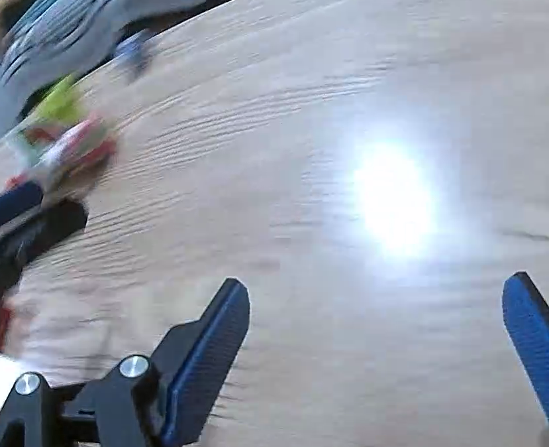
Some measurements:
Operator: Tell me the distance between the camera and the spot at (506,433).
[A] 245 mm [B] 71 mm [C] 132 mm [D] 455 mm
Robot: [C]
Operator: What's the length of the vector from the spot at (184,263) to the spot at (102,86)?
[A] 503 mm [B] 355 mm
Robot: [B]
Operator: How far away from the viewer does the spot at (184,263) sit?
[A] 511 mm [B] 260 mm
Robot: [B]
Operator: Compute the depth of the spot at (498,219) in camera coordinates.
[A] 178 mm [B] 360 mm
Robot: [A]
Operator: Depth of the spot at (478,173) from the viewer?
[A] 195 mm [B] 127 mm
Robot: [A]
Operator: Along the viewing direction, how far away is the spot at (152,408)?
[A] 48 mm [B] 120 mm [C] 76 mm [D] 190 mm
Robot: [C]
Operator: Camera distance of the spot at (102,86)?
[A] 492 mm [B] 1637 mm [C] 898 mm
Robot: [A]
